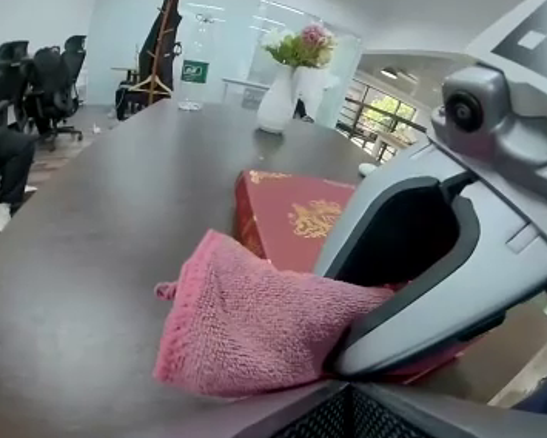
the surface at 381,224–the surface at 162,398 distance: 16.4cm.
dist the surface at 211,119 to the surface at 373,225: 74.1cm.
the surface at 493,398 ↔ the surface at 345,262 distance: 20.6cm.
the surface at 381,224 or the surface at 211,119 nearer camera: The surface at 381,224.
